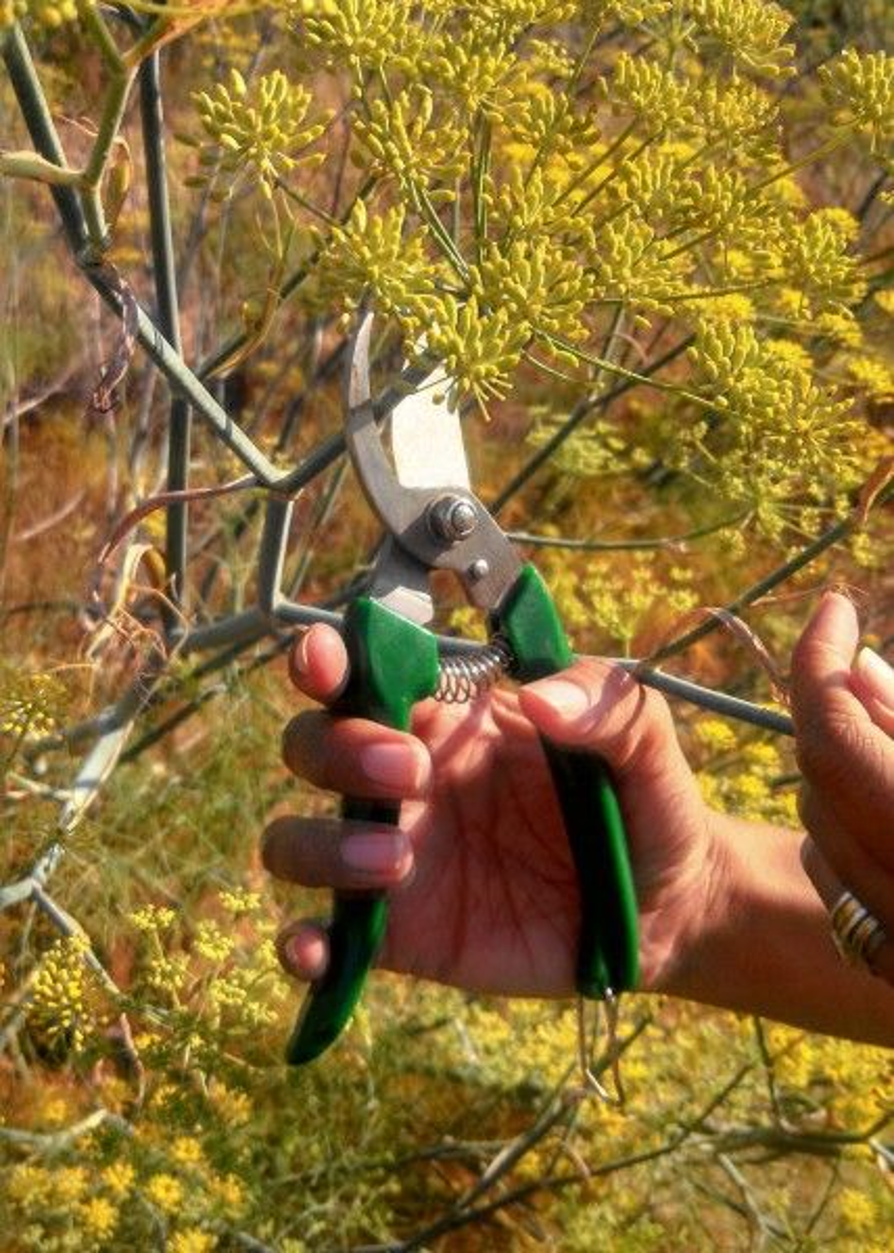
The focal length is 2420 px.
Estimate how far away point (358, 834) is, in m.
0.607
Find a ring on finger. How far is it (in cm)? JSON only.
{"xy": [855, 932], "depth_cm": 61.9}
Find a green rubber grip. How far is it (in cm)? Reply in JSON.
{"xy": [366, 915], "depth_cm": 61.6}
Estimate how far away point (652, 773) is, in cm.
66.9
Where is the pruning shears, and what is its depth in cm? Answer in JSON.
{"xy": [418, 675], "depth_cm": 59.4}
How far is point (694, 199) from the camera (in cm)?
57.2
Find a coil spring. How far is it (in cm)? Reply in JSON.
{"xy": [473, 673], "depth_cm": 62.0}
